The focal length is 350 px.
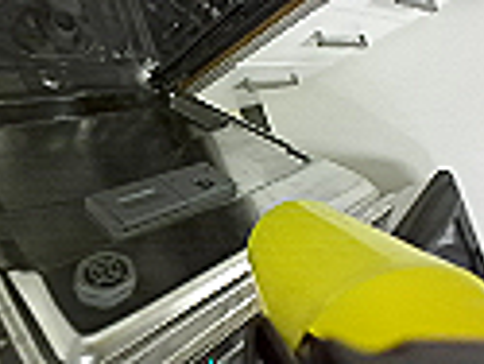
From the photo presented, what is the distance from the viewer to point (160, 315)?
0.307 m

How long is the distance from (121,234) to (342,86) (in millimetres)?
973

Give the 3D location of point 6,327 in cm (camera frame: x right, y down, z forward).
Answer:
(-21.8, 13.4, 30.6)

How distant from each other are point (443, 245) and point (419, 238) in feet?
1.023

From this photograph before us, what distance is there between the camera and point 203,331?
34.1 centimetres

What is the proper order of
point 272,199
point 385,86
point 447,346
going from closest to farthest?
point 447,346 < point 272,199 < point 385,86

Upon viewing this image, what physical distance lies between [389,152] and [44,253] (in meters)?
1.033

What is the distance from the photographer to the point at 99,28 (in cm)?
91.1

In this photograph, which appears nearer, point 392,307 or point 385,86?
point 392,307

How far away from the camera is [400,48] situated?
40.53 inches

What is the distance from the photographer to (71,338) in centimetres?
27.0

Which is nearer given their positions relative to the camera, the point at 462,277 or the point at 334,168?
the point at 462,277

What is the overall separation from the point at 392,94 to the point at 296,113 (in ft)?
1.096

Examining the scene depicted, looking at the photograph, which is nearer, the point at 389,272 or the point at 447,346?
the point at 447,346

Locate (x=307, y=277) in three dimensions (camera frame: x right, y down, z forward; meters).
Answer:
(0.023, 0.034, 0.127)

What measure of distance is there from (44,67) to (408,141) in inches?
39.71

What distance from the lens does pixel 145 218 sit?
1.364 ft

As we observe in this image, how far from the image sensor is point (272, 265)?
0.490 ft

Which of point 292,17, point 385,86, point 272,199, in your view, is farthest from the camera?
point 385,86

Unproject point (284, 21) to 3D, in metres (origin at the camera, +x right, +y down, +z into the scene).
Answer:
(0.083, -0.318, 0.703)

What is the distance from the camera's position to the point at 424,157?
3.503 ft

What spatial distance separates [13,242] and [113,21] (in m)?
0.788

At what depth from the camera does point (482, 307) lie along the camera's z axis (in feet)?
0.368
